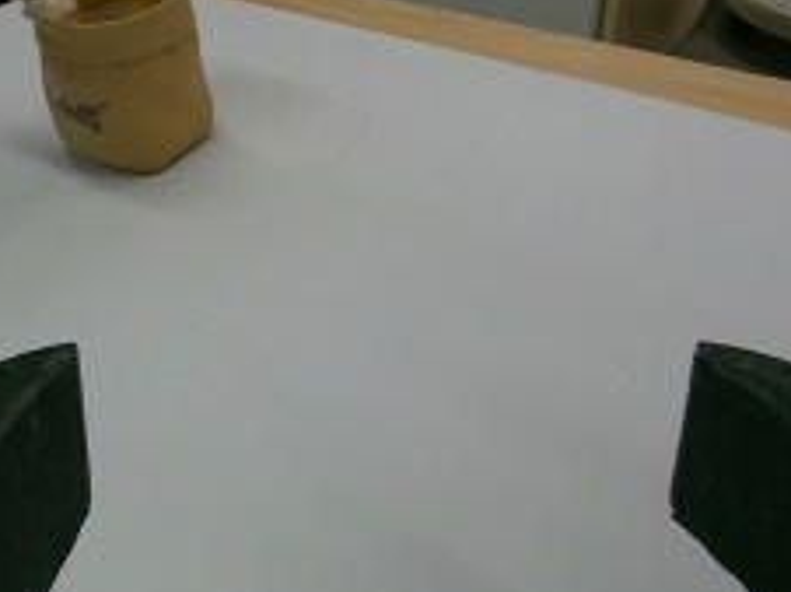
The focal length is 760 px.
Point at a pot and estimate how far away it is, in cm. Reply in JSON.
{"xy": [120, 64], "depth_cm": 34.0}
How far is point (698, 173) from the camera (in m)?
0.337
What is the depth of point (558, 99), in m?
0.395
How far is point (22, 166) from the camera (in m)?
0.395
